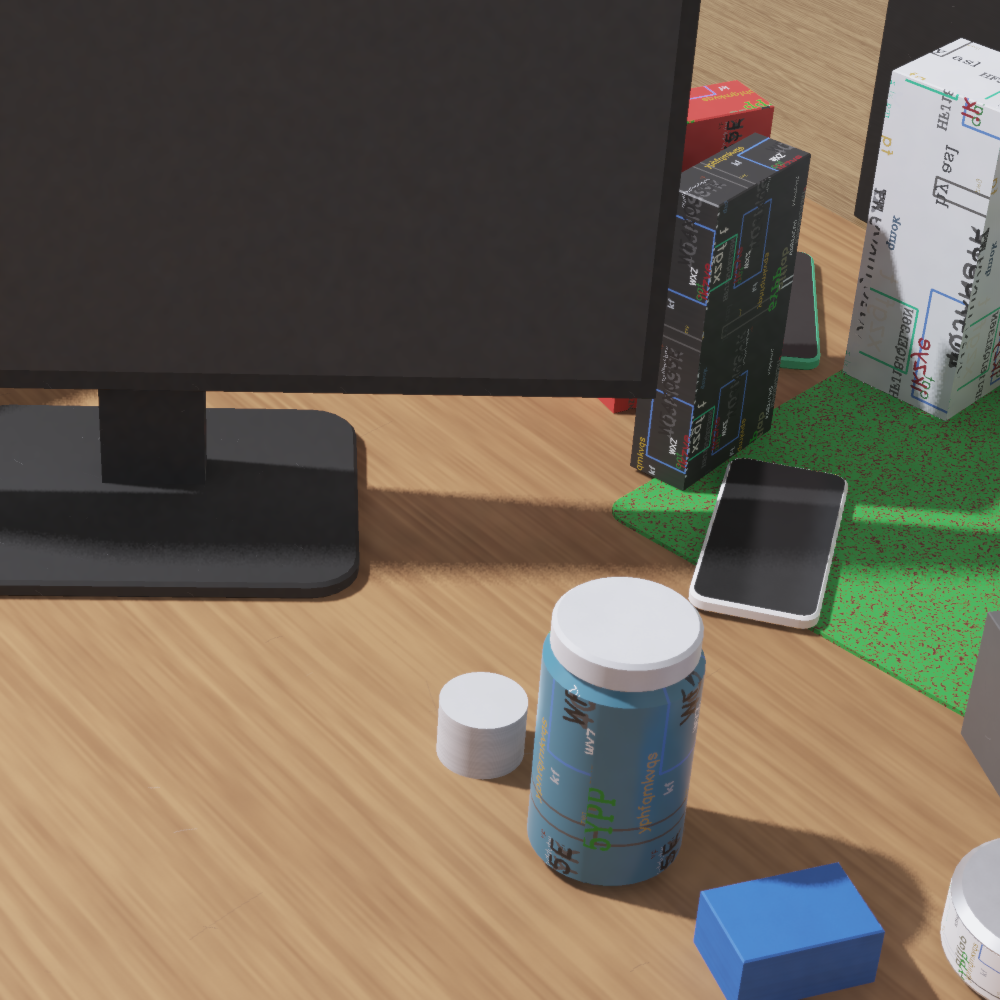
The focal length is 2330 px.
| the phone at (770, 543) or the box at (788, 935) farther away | phone |
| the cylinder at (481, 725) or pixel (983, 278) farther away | pixel (983, 278) |
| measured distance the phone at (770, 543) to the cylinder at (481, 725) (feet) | 0.8 |
